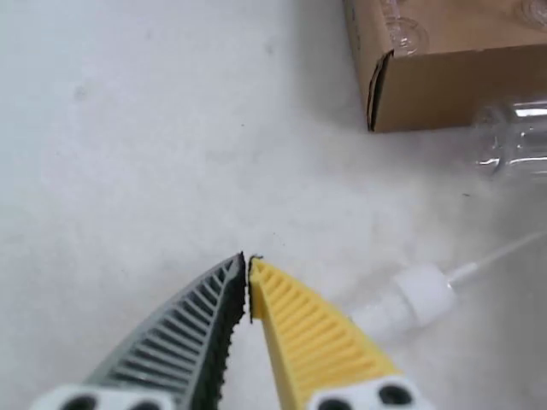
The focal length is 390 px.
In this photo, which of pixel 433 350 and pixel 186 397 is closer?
pixel 186 397

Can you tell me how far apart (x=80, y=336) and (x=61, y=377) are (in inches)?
0.72

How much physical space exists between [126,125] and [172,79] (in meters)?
0.046

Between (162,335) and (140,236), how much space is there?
0.371 ft

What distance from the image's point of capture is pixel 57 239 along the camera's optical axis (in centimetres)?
20.4

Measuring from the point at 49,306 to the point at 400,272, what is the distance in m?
0.166

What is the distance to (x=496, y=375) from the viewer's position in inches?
5.82

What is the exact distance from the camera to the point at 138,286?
18.4 cm

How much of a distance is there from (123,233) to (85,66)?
0.156 m

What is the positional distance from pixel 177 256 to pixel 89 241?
50 millimetres

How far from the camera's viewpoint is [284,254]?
0.184 m

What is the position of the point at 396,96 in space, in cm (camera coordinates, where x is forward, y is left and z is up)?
(19.2, -6.0, 5.4)

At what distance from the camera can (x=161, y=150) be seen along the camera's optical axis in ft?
0.760

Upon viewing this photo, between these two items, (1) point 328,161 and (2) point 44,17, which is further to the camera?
(2) point 44,17

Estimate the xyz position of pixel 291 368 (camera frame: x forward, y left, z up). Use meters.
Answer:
(0.088, -0.004, -0.037)

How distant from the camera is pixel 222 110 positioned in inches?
9.58

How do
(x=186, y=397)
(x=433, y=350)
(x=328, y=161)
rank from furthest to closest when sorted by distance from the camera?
(x=328, y=161) > (x=433, y=350) > (x=186, y=397)

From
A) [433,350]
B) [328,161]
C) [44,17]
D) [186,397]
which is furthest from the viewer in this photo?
[44,17]

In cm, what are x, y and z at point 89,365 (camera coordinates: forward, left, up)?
(17.0, 8.1, -7.0)

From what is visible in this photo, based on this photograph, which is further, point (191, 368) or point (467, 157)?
point (467, 157)

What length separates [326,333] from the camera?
98 millimetres

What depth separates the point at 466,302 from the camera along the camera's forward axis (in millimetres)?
163

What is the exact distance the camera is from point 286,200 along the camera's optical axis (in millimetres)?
201
